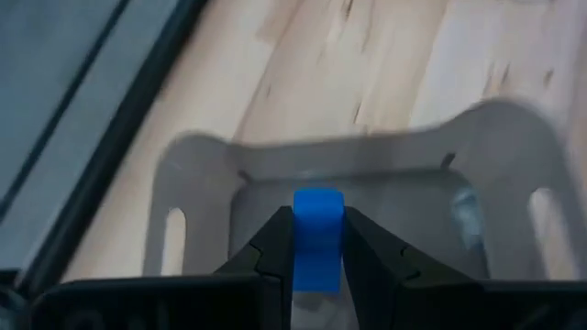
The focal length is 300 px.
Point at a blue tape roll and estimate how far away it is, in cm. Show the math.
Position in the image: (318, 203)
Edges: (318, 189), (318, 291)
Apparent span = 291 - 189 = 102 px
Physical span: about 3.7 cm
Depth = focal length * physical span / apparent span = 300 * 3.7 / 102 = 10.9 cm
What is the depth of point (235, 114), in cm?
25.9
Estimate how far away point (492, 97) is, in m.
0.214
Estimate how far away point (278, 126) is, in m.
0.246
